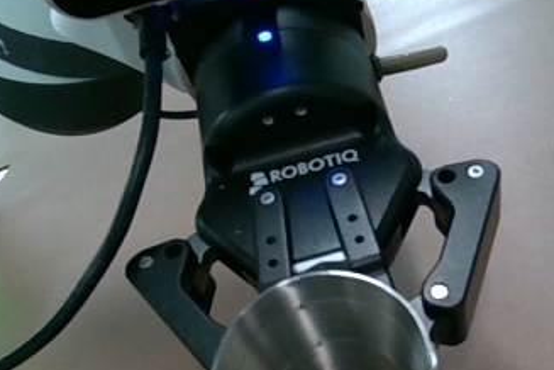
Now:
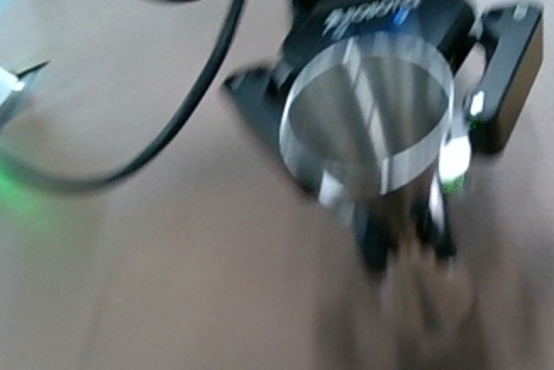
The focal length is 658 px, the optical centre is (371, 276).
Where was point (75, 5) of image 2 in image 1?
hidden
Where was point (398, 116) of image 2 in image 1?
moved
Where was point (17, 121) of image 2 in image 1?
out of view
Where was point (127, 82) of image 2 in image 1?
[87, 181]
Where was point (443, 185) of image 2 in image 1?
moved
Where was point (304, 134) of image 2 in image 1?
moved
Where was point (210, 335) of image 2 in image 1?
out of view
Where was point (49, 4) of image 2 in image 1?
hidden
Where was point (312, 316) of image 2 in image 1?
out of view
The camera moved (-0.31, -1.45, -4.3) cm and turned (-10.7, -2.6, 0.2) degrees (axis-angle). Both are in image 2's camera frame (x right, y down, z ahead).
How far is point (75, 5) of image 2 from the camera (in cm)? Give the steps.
Same point in image 1: hidden, so can't triangulate
Estimated depth ~ 102.4 cm
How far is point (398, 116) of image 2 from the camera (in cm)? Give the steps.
Same point in image 1: it moved, so can't triangulate
Estimated depth ~ 20.8 cm
